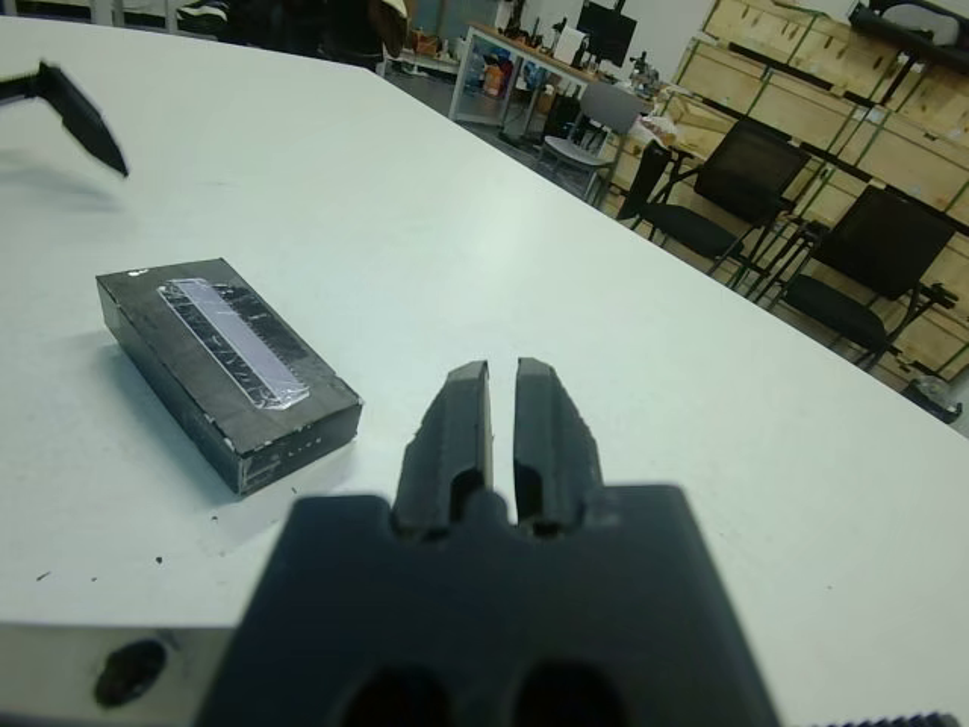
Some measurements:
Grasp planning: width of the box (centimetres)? 6.3cm
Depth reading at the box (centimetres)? 18.8cm
